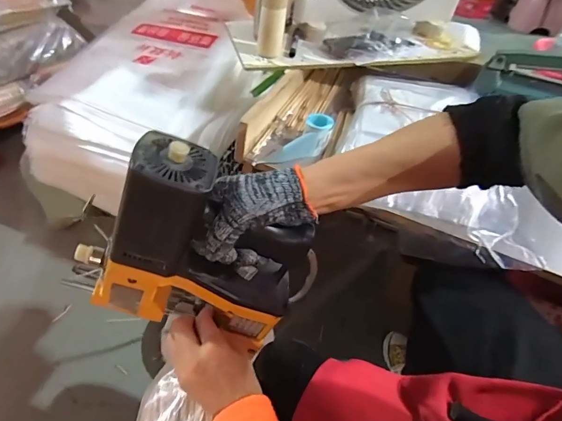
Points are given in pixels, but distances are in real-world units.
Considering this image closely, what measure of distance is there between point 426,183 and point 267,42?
0.534m

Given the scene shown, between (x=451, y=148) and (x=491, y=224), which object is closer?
(x=451, y=148)

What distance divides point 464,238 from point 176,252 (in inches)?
17.71

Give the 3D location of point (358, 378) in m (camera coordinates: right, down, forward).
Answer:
(0.096, 0.216, 0.500)

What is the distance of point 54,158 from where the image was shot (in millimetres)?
850

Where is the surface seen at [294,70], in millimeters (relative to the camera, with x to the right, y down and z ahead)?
(23, -291, 790)

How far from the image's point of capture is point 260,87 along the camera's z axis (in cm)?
95.4

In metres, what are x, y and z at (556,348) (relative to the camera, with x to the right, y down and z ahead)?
(0.408, 0.207, 0.622)

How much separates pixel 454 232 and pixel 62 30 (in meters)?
1.448

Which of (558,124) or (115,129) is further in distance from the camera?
(115,129)

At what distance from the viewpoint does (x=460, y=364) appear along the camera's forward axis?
674mm

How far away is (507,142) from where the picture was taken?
1.165 feet

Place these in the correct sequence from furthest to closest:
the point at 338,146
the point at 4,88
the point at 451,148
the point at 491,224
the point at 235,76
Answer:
the point at 4,88 > the point at 235,76 > the point at 338,146 > the point at 491,224 > the point at 451,148

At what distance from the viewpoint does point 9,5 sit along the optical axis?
1.115m

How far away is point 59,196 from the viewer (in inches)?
42.05

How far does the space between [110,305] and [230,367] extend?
0.534 ft

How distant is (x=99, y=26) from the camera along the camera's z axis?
1557mm

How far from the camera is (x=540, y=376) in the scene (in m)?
0.635

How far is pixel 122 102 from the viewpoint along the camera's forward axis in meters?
0.839

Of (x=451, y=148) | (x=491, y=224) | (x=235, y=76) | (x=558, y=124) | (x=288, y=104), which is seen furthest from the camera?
(x=235, y=76)

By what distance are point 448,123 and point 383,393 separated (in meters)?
0.340

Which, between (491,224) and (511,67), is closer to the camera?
(491,224)

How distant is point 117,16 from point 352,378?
1.713m
